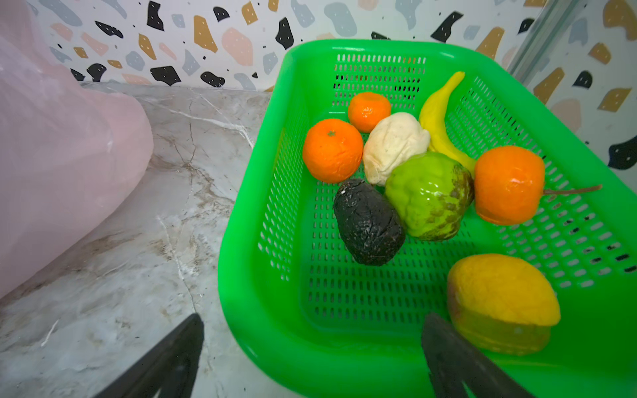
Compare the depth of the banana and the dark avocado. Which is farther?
banana
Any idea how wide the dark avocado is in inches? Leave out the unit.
2.0
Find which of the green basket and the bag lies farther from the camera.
bag
